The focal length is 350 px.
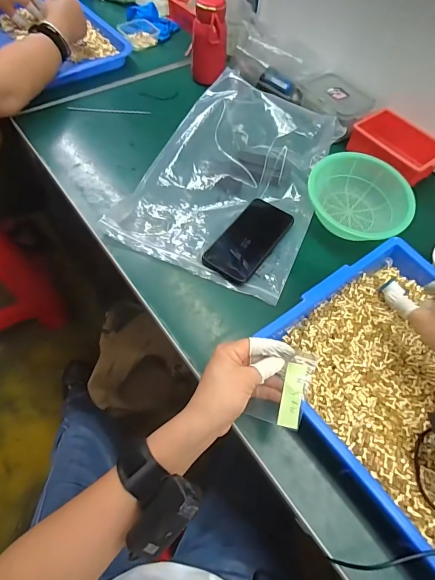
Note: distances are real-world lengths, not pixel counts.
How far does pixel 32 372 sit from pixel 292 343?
1.070 meters

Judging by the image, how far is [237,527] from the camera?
530mm

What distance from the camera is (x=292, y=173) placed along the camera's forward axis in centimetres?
63.4

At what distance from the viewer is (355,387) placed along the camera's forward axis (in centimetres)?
41.1

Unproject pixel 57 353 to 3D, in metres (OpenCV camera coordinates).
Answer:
(-0.553, 0.218, 1.225)

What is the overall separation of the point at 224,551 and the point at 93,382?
2.146 feet

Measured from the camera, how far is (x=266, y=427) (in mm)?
414

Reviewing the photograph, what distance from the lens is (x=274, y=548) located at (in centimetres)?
49.1

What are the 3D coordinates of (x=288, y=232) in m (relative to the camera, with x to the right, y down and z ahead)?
(0.112, -0.092, 0.563)

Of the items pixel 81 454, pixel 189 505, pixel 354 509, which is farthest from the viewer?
pixel 81 454

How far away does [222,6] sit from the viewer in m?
0.666

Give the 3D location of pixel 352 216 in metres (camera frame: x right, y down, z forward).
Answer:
(0.224, -0.122, 0.588)

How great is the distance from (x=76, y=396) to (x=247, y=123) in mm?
871

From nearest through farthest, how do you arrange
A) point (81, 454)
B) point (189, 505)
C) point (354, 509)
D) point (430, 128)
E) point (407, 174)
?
point (189, 505), point (354, 509), point (407, 174), point (81, 454), point (430, 128)

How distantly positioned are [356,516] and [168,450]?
218mm

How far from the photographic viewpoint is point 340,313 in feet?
1.539

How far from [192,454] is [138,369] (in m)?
0.723

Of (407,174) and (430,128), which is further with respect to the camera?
(430,128)

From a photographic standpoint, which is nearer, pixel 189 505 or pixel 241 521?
pixel 189 505

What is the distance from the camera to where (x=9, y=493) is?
1.070 m

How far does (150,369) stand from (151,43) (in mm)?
834

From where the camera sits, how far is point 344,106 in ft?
2.128

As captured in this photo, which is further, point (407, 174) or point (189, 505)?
point (407, 174)
